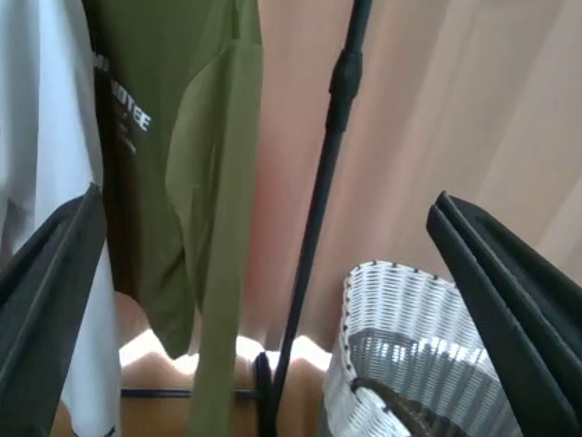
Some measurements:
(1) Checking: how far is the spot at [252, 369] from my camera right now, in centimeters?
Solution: 102.1 centimeters
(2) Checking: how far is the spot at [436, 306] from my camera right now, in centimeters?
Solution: 83.8 centimeters
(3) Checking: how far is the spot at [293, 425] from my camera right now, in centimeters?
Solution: 92.1 centimeters
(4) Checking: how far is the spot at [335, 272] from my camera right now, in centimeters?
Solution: 100.2 centimeters
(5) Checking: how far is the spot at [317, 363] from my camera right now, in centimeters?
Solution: 103.8 centimeters
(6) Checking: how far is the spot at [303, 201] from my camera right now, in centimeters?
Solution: 87.1 centimeters
